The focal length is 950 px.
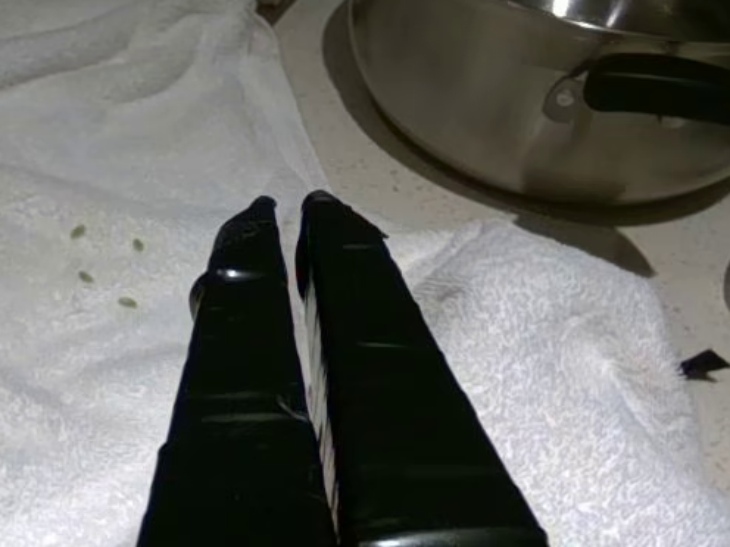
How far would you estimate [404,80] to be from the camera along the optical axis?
485mm

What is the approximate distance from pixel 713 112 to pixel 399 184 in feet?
0.538

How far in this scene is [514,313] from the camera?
0.320m

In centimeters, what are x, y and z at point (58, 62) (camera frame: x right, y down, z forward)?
(-17.1, -11.8, 51.0)

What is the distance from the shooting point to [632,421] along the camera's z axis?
11.90 inches

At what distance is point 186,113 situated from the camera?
50.4cm

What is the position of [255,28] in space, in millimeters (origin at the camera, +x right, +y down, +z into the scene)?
(-67, -148, 568)

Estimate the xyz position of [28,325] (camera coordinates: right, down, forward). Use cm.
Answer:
(-14.0, 2.2, 37.9)

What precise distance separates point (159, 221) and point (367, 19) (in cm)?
16.0

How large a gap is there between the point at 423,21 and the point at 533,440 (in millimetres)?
235

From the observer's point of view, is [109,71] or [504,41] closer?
[504,41]

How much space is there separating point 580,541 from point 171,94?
13.23 inches

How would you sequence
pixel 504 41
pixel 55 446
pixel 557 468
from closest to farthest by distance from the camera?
pixel 557 468 → pixel 55 446 → pixel 504 41

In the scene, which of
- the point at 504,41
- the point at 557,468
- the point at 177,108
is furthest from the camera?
the point at 177,108

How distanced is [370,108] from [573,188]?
0.423ft

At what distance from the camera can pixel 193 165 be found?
0.474 metres

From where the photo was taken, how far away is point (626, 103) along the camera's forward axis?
1.248 ft

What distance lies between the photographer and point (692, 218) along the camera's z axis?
0.513 metres

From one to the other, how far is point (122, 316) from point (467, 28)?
202 millimetres

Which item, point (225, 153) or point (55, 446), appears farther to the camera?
point (225, 153)

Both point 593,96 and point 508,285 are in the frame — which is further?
point 593,96

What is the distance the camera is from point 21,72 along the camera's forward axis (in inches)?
19.59

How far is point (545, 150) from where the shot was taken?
46.1 centimetres
